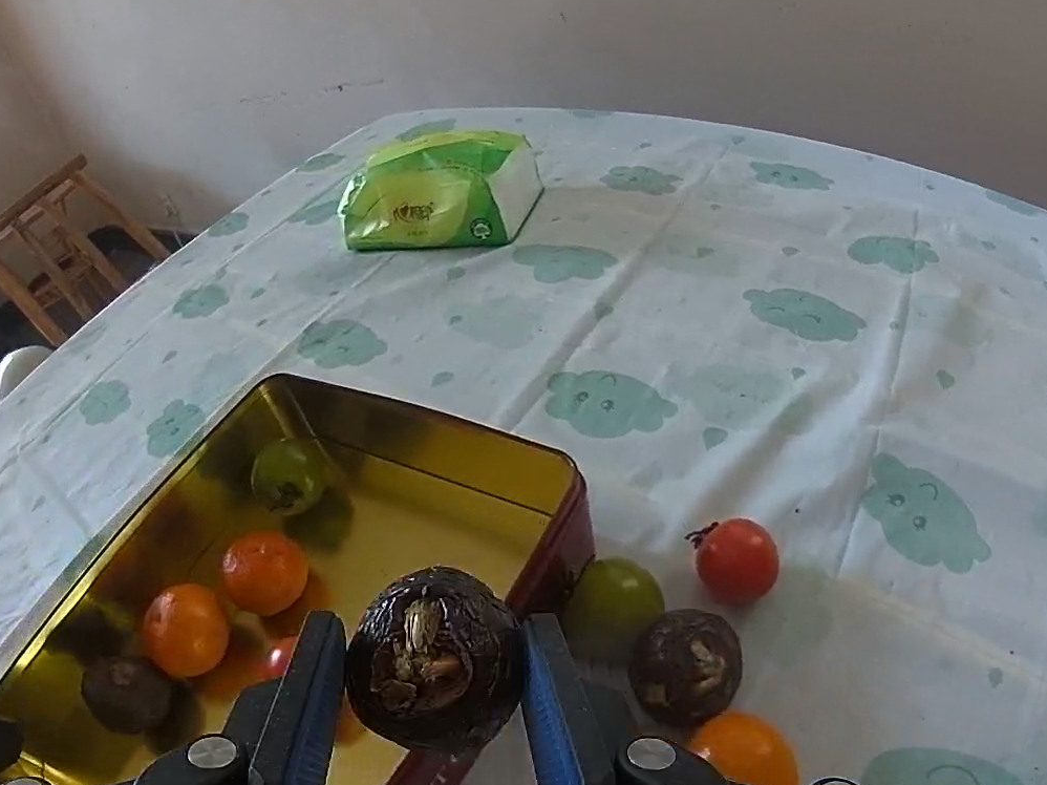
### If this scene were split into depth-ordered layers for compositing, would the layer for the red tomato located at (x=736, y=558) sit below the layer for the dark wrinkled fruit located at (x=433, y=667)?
yes

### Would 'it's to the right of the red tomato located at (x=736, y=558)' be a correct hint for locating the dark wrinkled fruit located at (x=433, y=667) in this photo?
no

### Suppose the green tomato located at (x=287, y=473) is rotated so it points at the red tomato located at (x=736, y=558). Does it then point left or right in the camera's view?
right

